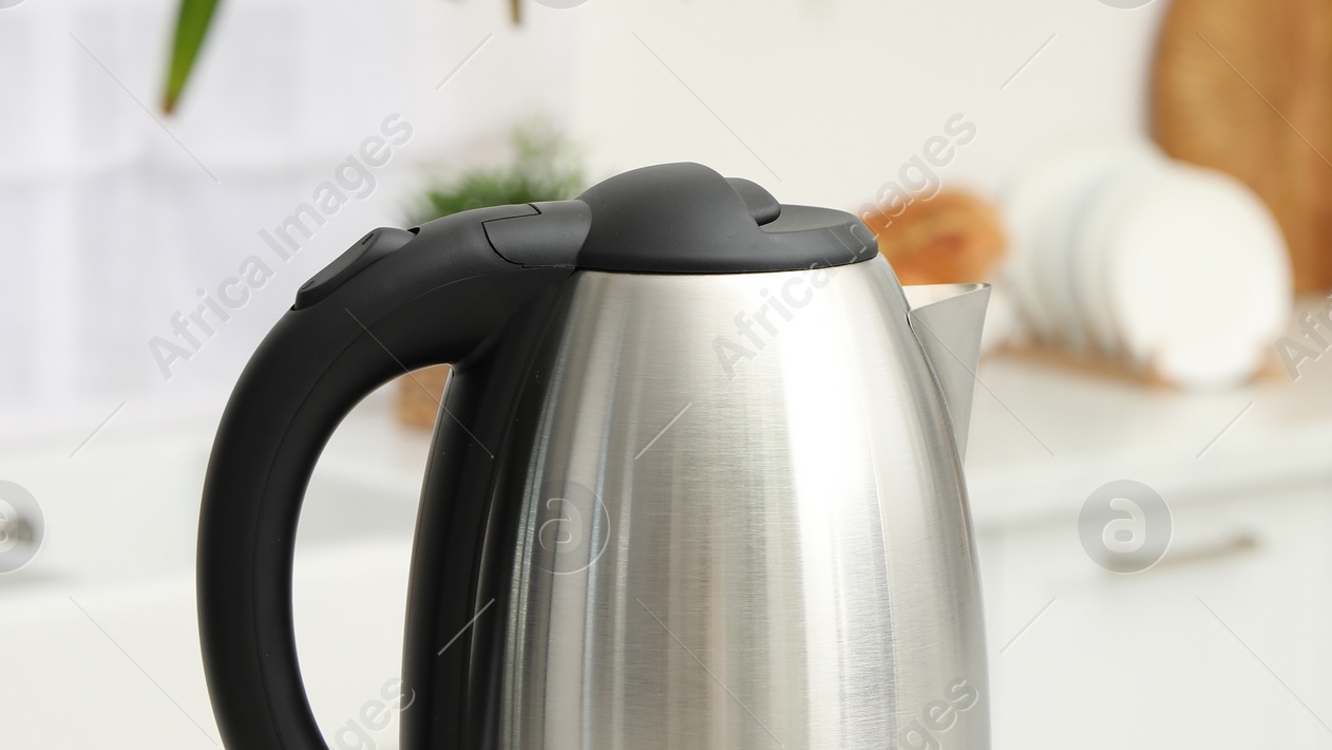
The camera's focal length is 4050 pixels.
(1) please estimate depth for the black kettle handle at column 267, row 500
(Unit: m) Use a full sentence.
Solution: The depth of the black kettle handle at column 267, row 500 is 0.952 metres.
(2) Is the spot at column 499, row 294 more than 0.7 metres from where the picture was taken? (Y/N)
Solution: Y
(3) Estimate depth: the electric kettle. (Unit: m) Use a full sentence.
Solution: The electric kettle sits 0.953 metres from the camera.
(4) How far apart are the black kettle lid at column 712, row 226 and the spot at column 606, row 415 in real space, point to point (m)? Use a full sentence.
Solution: The distance of the black kettle lid at column 712, row 226 from the spot at column 606, row 415 is about 0.054 metres.
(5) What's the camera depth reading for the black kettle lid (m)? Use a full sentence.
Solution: The black kettle lid sits 0.979 metres from the camera.
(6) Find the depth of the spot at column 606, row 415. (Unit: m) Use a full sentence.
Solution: The distance between the lens and the spot at column 606, row 415 is 0.965 metres.
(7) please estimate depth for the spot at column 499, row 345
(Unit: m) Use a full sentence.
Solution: From the viewpoint of this photo, the spot at column 499, row 345 is 0.987 metres away.
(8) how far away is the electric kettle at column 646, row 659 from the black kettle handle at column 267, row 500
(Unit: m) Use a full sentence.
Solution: The segment joining the black kettle handle at column 267, row 500 and the electric kettle at column 646, row 659 has a length of 0.097 metres.
